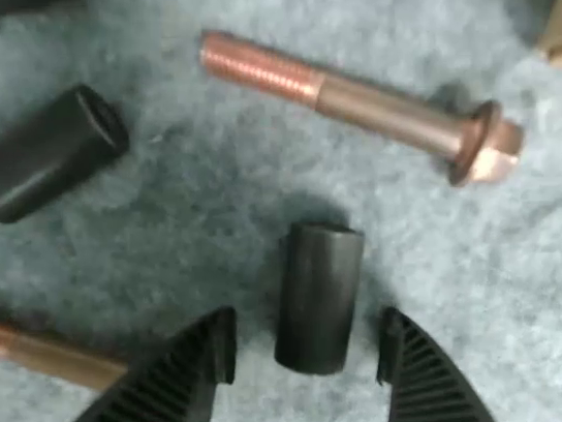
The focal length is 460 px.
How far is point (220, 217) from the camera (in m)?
0.11
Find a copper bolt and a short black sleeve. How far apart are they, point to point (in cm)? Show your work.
Copper bolt: pixel (358, 101), depth ≈ 10.3 cm
Short black sleeve: pixel (319, 283), depth ≈ 10.4 cm
Difference in the image plane ≈ 4.1 cm
Depth difference = 10.4 − 10.3 = 0.1 cm
Straight-line distance = √(difference in the image plane² + depth difference²) = √(4.1² + 0.1²) = 4.1 cm
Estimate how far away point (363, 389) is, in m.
0.12
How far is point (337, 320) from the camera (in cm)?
10.6
